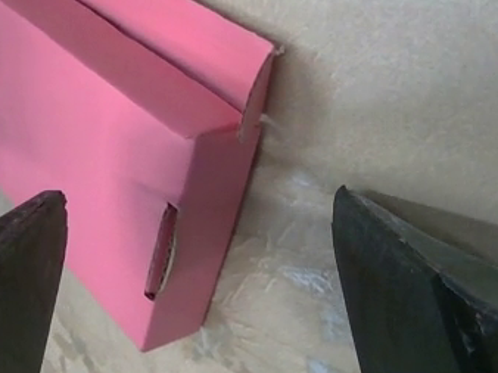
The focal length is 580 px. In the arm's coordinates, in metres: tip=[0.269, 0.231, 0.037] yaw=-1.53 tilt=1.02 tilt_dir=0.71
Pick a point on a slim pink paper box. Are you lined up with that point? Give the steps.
Slim pink paper box: at (121, 95)
Going straight down, the gripper lands at: (268, 184)
Error right in the image ≈ -0.030 m
Error up in the image ≈ 0.026 m
Image right, in the arm's axes = (cos(yaw), sin(yaw)) = (cos(-1.53), sin(-1.53)) = (0.041, -0.999)
Image up, in the arm's axes = (-sin(yaw), cos(yaw)) = (0.999, 0.041)
Move = error right × image right + error up × image up = -0.030 × (0.041, -0.999) + 0.026 × (0.999, 0.041) = (0.025, 0.031) m
New position = tip + move = (0.269, 0.231) + (0.025, 0.031) = (0.294, 0.262) m
Length of the move = √(0.025² + 0.031²) = 0.040 m
Lined up (within 0.02 m)? 0.040 ≥ 0.02, so no
